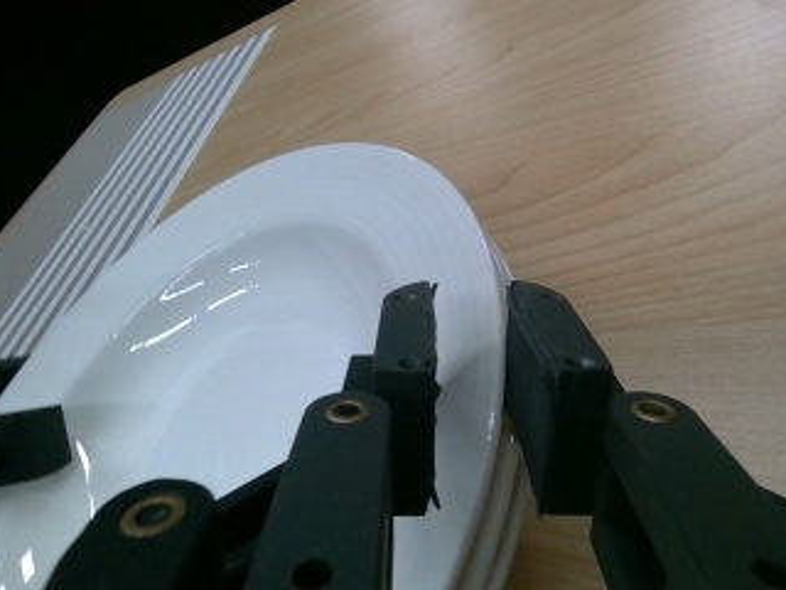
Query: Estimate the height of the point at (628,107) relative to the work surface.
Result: Its height is 0.0 inches.
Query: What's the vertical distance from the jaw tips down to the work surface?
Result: I'd estimate 2.2 inches.
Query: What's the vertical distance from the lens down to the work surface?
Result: The camera is at 5.6 inches.
